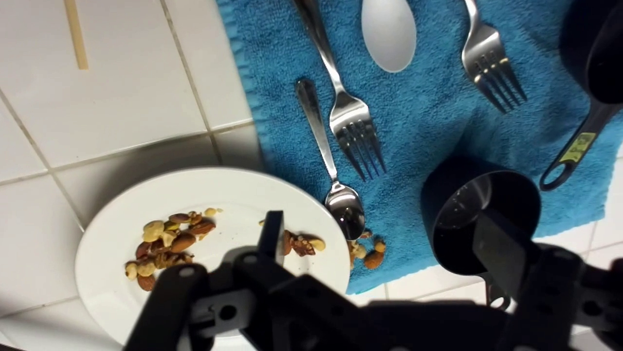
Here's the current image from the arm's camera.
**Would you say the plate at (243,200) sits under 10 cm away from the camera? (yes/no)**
No

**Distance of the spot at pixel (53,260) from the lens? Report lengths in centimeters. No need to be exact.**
28 cm

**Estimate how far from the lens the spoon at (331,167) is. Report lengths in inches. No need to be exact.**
11 in

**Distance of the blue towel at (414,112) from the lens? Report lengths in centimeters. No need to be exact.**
26 cm

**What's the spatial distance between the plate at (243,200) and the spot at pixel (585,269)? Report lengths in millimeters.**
205 mm

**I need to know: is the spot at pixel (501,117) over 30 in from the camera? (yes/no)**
No

